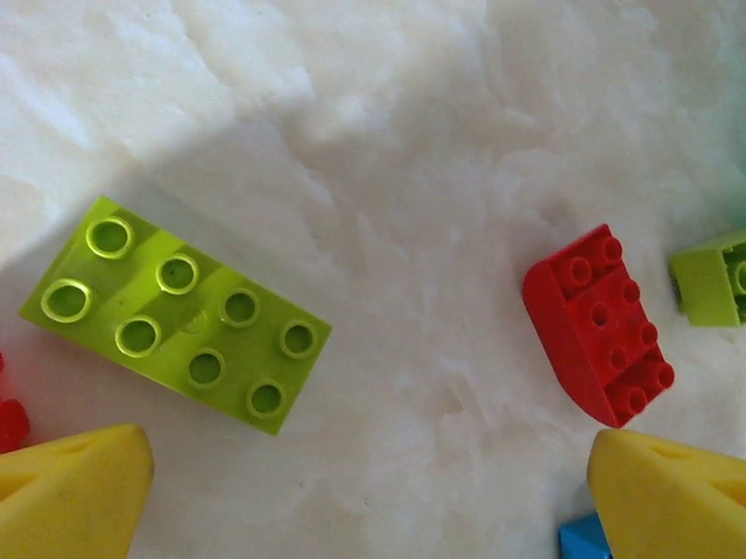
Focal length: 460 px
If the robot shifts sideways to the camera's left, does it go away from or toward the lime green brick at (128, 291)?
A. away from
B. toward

B. toward

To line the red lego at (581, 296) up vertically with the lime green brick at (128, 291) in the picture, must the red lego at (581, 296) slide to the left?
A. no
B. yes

B. yes

